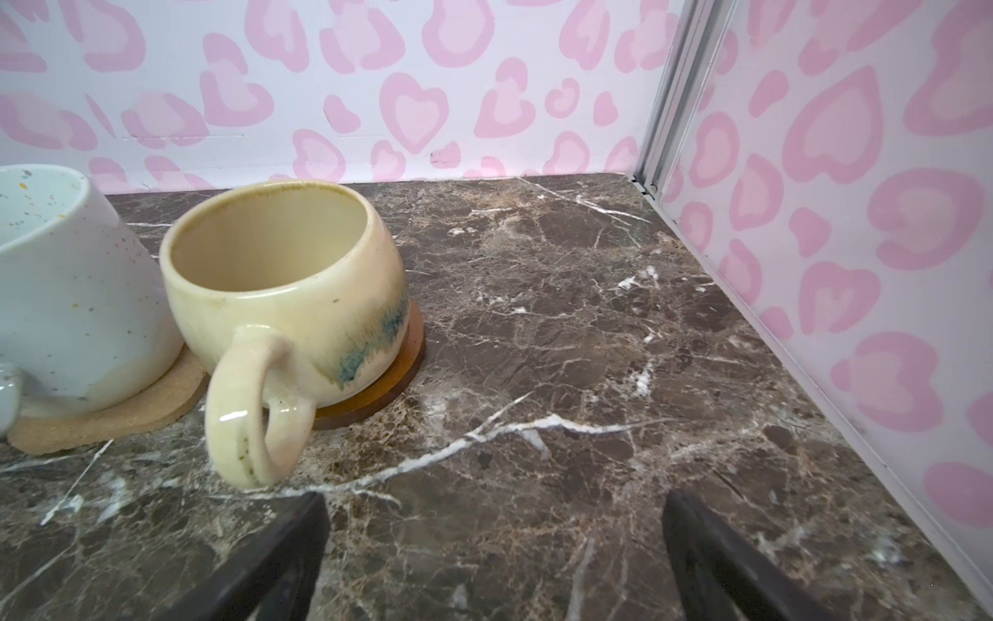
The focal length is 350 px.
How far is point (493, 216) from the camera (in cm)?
34.8
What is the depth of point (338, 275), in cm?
14.0
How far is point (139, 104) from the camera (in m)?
0.34
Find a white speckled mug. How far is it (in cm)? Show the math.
Position in the image: (91, 339)
Edges: (91, 183), (91, 412)
Span in the image = 412 - 183 = 229 px
Physical span ≈ 10.8 cm
Depth = focal length × physical span / span in the image = 350 × 10.8 / 229 = 16.5 cm
